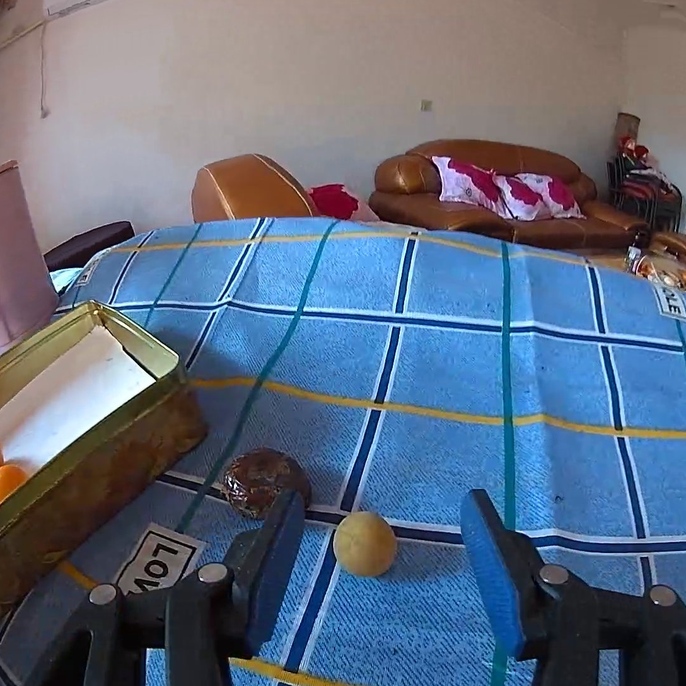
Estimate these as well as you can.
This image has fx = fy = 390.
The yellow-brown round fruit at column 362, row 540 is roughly 25 millimetres across.
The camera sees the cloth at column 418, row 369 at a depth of 251 millimetres.
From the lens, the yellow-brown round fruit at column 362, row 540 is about 145 millimetres away.
